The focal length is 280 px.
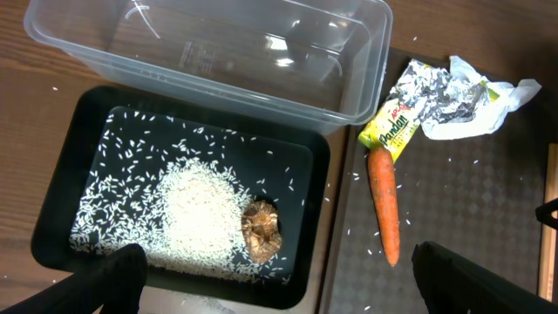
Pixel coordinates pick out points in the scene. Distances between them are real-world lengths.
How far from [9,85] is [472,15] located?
607 mm

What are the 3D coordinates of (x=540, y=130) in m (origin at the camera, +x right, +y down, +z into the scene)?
(0.350, -0.036, 0.378)

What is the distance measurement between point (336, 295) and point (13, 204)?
0.371m

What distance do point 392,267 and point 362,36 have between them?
0.877ft

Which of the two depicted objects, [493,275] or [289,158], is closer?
[493,275]

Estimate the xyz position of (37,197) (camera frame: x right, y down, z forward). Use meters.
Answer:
(-0.271, 0.045, 0.311)

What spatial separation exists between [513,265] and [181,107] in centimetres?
44.3

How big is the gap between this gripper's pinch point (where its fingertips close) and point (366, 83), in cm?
23.1

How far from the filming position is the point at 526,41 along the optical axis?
0.401 meters

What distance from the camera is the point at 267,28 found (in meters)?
0.353

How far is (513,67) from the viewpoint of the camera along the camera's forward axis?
392 millimetres

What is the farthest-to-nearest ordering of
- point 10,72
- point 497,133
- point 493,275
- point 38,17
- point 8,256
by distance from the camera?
point 497,133 → point 10,72 → point 8,256 → point 38,17 → point 493,275

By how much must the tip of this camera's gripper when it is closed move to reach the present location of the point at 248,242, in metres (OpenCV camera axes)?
(-0.033, 0.056, 0.205)

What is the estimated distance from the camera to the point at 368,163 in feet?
1.097

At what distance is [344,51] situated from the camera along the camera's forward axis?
0.351 meters

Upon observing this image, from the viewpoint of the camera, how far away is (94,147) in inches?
12.50

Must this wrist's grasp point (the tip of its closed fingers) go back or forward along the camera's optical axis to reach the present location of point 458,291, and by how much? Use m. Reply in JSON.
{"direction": "back", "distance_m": 0.022}

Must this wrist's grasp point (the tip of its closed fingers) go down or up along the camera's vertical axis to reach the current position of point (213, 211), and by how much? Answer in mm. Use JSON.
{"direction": "down", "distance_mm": 28}

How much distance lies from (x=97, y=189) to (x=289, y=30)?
0.954 feet

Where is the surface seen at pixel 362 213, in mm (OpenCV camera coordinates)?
(96, 67, 337)

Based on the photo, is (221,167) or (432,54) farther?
(432,54)

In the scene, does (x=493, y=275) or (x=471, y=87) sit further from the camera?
(x=471, y=87)

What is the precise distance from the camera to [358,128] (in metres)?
0.351

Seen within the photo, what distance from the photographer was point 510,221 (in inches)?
13.93

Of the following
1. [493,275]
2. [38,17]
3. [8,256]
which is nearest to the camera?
[493,275]

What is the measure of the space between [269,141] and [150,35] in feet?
0.653

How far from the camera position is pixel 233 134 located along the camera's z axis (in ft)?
1.108
